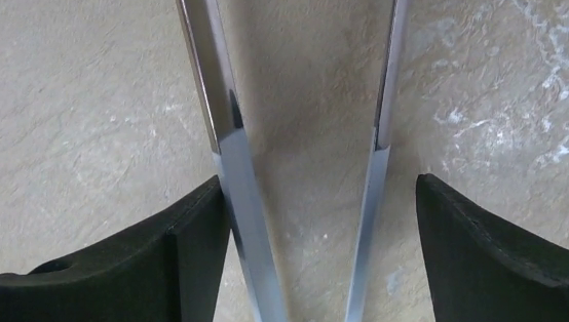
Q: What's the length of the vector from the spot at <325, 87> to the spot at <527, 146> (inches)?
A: 2.8
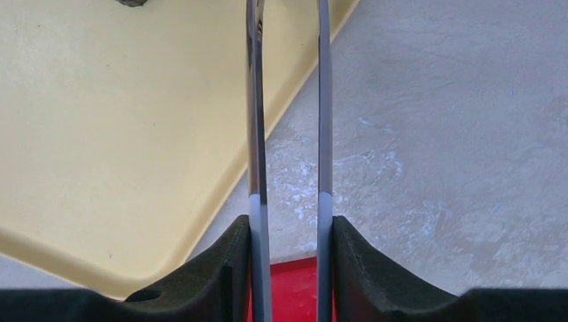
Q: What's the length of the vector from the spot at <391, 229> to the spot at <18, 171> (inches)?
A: 9.4
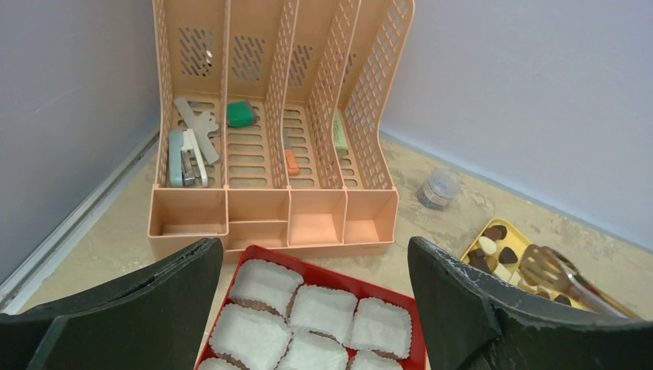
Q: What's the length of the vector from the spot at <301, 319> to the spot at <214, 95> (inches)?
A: 16.3
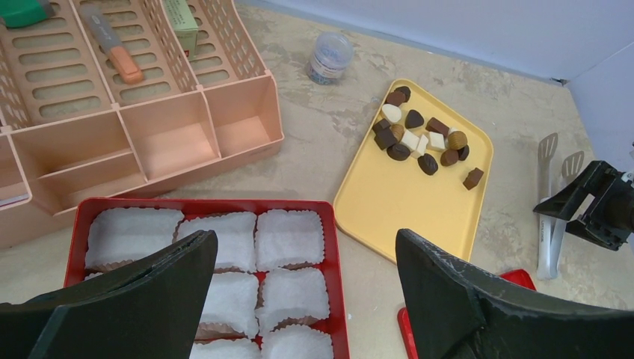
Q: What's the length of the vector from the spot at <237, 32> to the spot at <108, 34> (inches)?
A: 6.2
